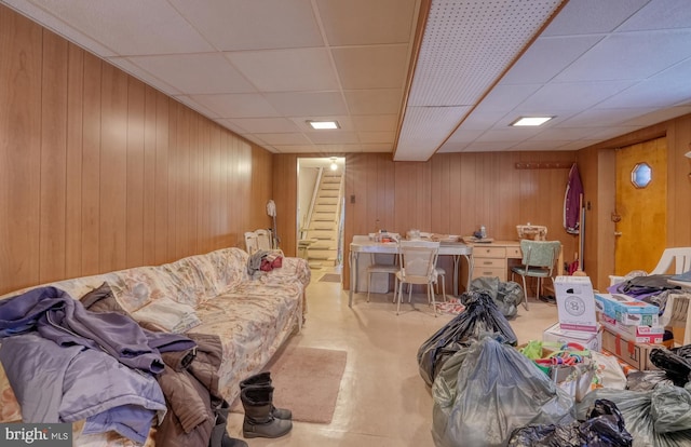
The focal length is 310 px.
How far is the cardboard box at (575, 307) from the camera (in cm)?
205.7
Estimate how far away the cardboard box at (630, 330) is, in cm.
189.6
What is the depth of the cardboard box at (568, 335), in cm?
201.8
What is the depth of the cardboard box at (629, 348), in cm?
195.4
